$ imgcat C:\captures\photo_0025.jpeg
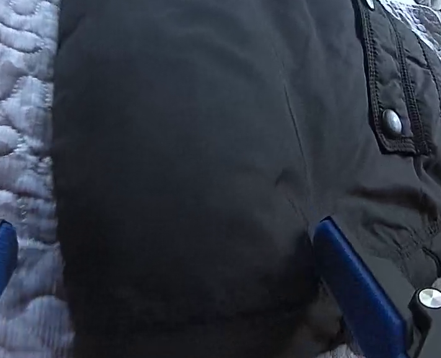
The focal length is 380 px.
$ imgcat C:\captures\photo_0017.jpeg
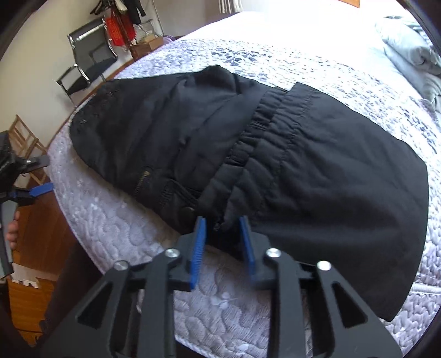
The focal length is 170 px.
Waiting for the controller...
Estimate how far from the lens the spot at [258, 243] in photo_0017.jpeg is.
about 8.5 centimetres
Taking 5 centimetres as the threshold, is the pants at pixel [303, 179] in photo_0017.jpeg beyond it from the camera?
yes
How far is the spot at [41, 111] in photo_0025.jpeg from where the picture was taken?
about 17.2 centimetres
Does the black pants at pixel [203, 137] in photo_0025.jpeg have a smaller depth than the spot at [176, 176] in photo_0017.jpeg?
yes
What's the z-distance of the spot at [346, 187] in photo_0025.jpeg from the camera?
about 17.7 centimetres
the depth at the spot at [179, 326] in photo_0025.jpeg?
about 11.9 centimetres
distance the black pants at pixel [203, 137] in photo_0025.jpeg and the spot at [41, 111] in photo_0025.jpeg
about 9.3 centimetres
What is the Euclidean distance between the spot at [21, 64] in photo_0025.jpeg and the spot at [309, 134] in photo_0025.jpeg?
about 15.2 centimetres
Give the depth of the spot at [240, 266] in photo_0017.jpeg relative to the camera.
about 15.5 centimetres
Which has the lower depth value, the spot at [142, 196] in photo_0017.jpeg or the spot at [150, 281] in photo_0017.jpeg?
the spot at [150, 281] in photo_0017.jpeg
